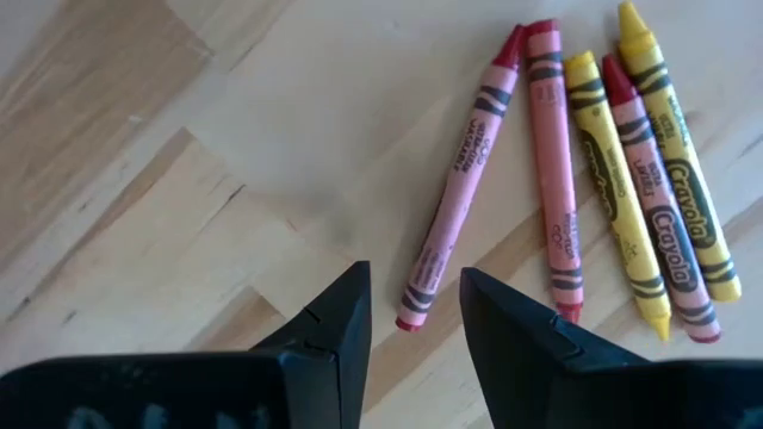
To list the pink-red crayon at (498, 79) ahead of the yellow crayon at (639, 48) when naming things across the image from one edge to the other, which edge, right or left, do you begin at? left
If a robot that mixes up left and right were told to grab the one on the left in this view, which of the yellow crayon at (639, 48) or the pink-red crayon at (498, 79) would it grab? the yellow crayon
